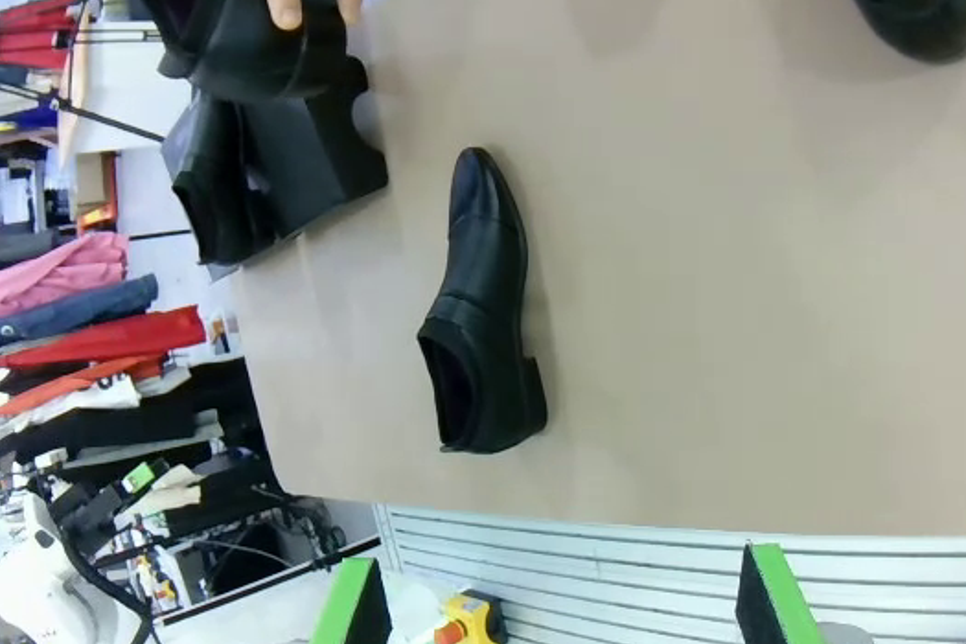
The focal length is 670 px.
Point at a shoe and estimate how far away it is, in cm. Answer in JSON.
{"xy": [488, 389], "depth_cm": 55.1}
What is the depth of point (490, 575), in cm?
97.0
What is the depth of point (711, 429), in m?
0.501
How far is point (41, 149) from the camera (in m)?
4.837
